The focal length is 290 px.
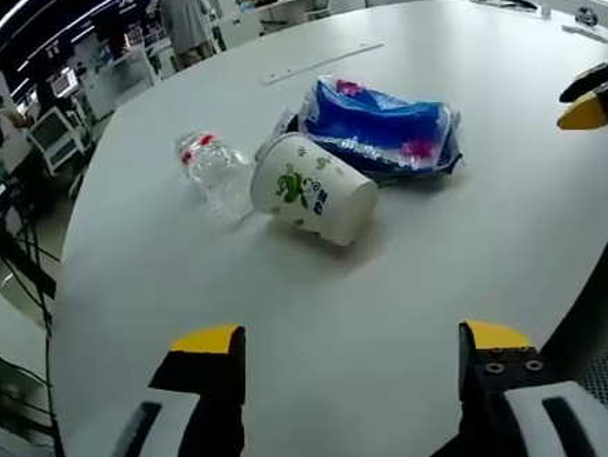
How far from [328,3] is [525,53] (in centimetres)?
281.6

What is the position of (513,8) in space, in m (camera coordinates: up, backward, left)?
(1.044, -0.809, -0.964)

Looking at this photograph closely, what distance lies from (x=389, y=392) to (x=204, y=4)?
3.00 meters

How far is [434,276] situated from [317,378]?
10.6cm

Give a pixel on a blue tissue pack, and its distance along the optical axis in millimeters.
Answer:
(382, 130), 250 millimeters

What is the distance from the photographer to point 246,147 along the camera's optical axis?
366mm

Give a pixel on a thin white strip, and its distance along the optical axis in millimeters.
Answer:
(323, 60), 542 millimeters

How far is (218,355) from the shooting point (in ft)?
0.31

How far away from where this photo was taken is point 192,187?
34.0 centimetres

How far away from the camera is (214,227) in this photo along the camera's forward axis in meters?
0.28

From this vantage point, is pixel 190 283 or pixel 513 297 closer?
pixel 513 297

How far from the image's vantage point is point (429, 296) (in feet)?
0.59

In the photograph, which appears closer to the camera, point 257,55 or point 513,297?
point 513,297

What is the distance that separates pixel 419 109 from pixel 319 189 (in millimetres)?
129

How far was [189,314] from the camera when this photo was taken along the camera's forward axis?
22.3 centimetres

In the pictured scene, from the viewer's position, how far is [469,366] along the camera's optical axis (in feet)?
0.25

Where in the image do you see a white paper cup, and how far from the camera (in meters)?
(313,189), 0.200 meters

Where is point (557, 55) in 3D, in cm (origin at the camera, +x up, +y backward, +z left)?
(39.5, -38.7, -57.8)

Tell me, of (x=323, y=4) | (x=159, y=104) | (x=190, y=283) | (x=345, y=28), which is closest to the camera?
(x=190, y=283)

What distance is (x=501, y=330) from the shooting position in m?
0.09

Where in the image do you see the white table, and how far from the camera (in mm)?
(356, 297), 196 mm

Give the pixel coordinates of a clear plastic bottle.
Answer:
(217, 171)
